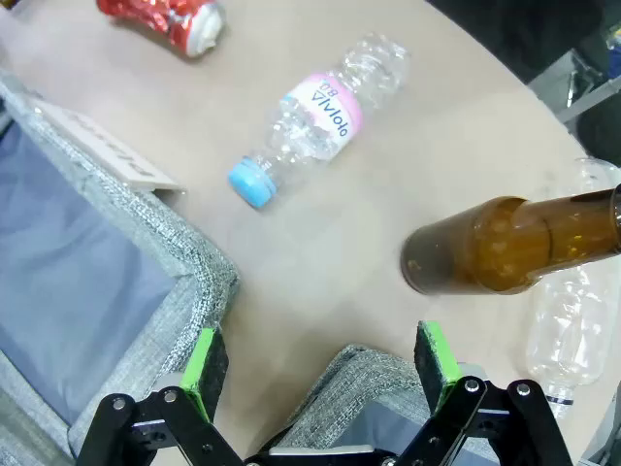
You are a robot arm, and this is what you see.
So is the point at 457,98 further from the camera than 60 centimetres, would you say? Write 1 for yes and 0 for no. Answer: 0
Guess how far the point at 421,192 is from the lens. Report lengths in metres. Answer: The depth is 0.275 metres.
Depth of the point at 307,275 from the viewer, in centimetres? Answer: Maybe 25.4 centimetres.
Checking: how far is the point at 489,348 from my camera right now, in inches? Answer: 10.5 inches from the camera.
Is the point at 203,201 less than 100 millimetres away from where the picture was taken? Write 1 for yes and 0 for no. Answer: 0
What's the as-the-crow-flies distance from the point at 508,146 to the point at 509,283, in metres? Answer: They're about 0.198 metres apart.
